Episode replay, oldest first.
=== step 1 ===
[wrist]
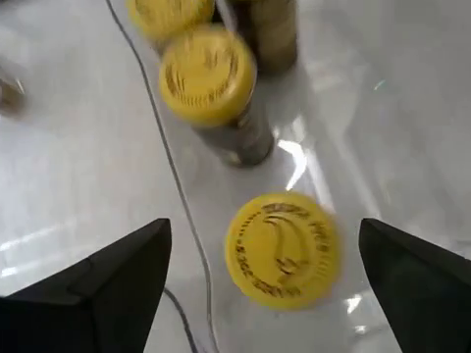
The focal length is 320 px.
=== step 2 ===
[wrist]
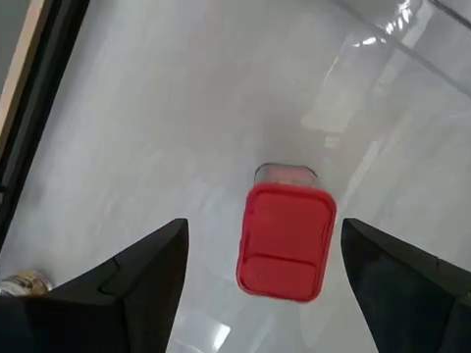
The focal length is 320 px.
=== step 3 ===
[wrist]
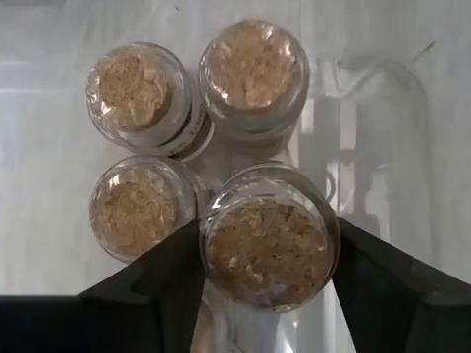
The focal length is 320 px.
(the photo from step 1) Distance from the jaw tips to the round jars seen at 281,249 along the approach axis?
Around 1.8cm
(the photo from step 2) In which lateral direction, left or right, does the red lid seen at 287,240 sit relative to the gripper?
Right
